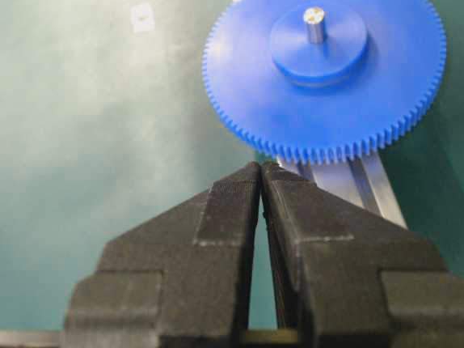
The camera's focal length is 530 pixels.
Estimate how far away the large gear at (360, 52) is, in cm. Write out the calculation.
Real span ≈ 13.7 cm
Edge pixels: (211, 101), (442, 26)
Span in the image = √((442 - 211)² + (101 - 26)²) = 243 px
Depth = focal length · real span / span in the image = 530 · 13.7 / 243 = 29.9 cm
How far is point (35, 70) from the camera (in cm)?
43.7
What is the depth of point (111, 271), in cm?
8.3
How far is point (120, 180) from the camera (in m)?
0.366
